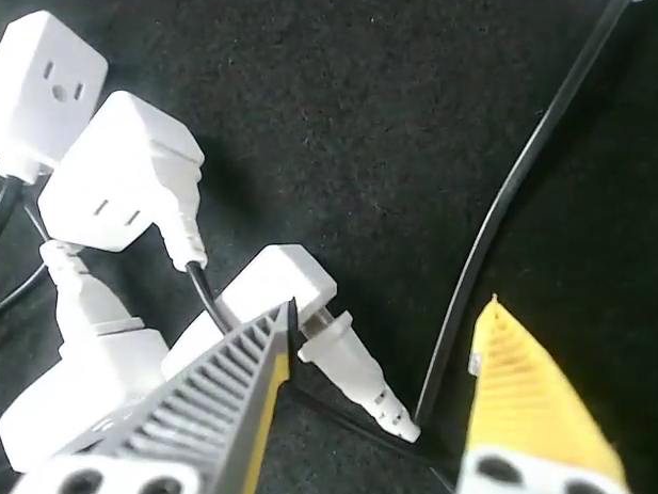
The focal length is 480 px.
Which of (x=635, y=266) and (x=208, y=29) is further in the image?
(x=208, y=29)

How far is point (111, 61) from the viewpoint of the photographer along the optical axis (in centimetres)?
18.0

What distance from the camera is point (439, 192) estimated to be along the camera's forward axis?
0.148m

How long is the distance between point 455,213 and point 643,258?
5.1 cm

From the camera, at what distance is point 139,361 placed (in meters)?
0.140

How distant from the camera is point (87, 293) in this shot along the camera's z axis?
14.6 centimetres

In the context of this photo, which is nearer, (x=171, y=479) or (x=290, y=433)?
(x=171, y=479)

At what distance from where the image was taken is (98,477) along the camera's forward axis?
6.9 cm

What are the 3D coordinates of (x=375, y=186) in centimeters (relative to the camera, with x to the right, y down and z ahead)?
(1.5, -1.9, 15.3)

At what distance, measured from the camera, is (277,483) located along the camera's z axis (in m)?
0.147

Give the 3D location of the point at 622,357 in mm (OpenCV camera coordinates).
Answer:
(78, 29, 132)

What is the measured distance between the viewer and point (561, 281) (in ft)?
0.452

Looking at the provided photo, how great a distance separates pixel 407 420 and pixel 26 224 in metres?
0.153

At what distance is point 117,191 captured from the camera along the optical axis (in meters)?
0.147

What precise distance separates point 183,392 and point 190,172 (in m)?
0.078

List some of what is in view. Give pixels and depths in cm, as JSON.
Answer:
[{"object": "small white plug", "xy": [350, 368], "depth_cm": 13.4}]

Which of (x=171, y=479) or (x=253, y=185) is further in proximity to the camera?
(x=253, y=185)

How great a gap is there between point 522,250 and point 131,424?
4.34 inches
